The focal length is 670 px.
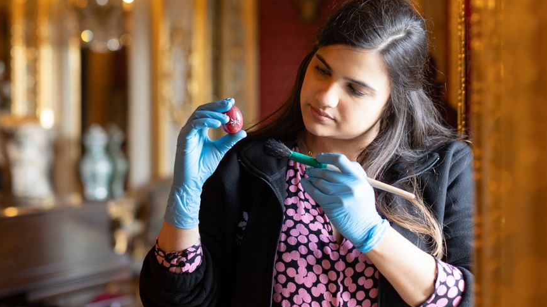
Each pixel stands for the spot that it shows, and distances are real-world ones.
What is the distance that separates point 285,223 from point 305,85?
24 centimetres

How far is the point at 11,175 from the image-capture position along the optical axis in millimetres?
5523

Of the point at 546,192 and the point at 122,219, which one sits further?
the point at 122,219

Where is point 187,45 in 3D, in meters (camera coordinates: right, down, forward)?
(-0.73, -0.91, 5.65)

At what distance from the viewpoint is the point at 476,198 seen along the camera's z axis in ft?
2.12

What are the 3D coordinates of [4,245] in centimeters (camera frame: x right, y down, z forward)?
(-112, 38, 278)

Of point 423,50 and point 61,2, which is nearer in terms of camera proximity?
point 423,50

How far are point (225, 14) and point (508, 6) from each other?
5376 mm

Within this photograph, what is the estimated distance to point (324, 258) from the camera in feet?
3.80

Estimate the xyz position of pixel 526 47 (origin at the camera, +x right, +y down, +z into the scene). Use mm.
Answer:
(195, -82, 525)

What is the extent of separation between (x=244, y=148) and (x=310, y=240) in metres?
0.22

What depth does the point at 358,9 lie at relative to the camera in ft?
3.89

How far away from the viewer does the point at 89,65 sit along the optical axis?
5.82m

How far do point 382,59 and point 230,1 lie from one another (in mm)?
4758

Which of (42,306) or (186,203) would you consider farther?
(42,306)

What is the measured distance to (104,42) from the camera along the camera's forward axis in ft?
18.2

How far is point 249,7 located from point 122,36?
1.11 metres

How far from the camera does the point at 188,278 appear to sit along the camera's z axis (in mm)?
1163

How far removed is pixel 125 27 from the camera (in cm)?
560

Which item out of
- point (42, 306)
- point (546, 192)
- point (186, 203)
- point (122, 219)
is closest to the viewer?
point (546, 192)

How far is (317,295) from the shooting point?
1.14 meters

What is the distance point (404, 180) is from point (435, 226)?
3.7 inches

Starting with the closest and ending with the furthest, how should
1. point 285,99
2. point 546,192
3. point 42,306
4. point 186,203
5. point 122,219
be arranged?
point 546,192 → point 186,203 → point 285,99 → point 42,306 → point 122,219
